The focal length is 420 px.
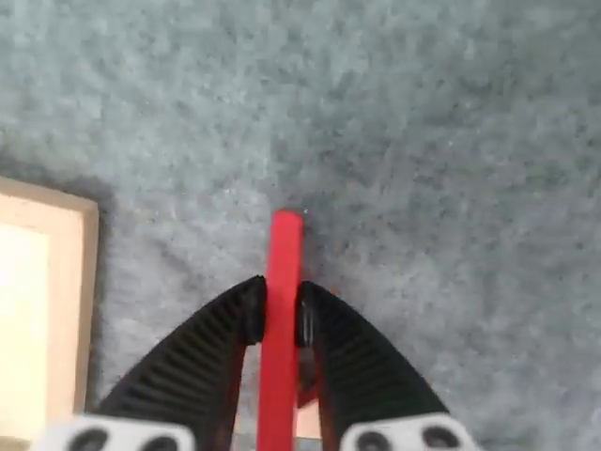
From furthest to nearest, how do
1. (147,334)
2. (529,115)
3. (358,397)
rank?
(147,334) > (529,115) > (358,397)

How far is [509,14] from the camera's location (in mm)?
99

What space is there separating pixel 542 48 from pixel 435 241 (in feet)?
0.181

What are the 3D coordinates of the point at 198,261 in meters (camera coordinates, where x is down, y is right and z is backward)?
(0.011, -0.033, -0.127)

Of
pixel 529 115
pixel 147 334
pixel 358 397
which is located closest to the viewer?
pixel 358 397

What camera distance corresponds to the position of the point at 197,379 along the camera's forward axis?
8.7 centimetres

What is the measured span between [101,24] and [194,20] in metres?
0.022

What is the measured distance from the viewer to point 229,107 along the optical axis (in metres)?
0.108

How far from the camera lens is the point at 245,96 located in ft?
0.350

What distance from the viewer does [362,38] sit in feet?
0.332

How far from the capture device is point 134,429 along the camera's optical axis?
0.243ft

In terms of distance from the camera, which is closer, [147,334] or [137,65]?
[137,65]

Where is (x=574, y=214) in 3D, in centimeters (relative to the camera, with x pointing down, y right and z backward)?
(-0.3, 7.4, -11.9)

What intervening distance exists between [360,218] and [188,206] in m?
0.049

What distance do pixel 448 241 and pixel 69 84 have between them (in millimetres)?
109

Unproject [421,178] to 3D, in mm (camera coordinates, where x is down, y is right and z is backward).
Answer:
(-13, 30, -115)

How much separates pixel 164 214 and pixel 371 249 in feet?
0.199

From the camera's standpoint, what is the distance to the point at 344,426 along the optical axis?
0.080 meters

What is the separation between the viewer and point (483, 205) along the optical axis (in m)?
0.118

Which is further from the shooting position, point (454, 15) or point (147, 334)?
point (147, 334)

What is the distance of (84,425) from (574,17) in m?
0.133

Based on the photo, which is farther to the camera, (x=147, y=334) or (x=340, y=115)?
(x=147, y=334)

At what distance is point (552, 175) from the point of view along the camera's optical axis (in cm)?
11.4
